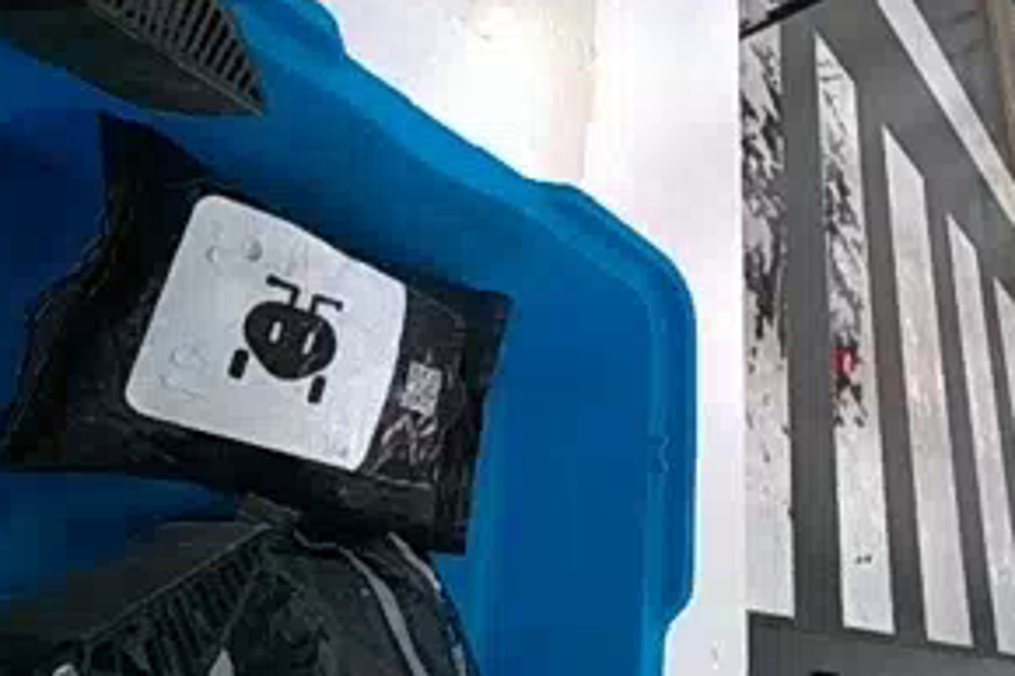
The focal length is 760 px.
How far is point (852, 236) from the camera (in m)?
2.91
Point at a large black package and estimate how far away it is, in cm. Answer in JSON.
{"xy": [243, 366], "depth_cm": 18.5}
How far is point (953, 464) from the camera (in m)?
3.29
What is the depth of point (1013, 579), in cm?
363.4
